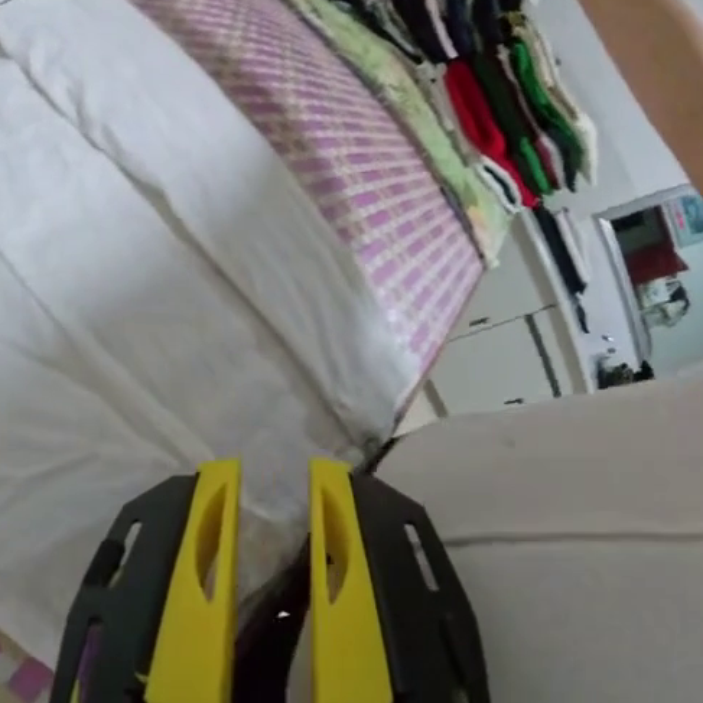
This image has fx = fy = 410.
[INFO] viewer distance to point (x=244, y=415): 199 millimetres
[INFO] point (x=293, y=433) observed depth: 220 millimetres
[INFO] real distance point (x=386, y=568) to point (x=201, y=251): 192 millimetres
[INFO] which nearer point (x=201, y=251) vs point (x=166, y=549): point (x=166, y=549)
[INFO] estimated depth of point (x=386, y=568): 79 millimetres
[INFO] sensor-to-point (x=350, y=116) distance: 495 millimetres
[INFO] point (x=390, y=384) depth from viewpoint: 299 millimetres
